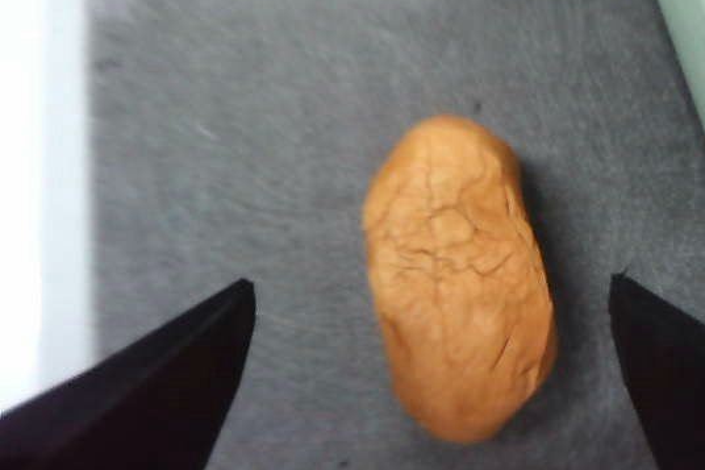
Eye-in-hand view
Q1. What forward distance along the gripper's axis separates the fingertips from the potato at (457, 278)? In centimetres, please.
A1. approximately 3 centimetres

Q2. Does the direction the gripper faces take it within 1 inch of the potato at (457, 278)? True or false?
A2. true

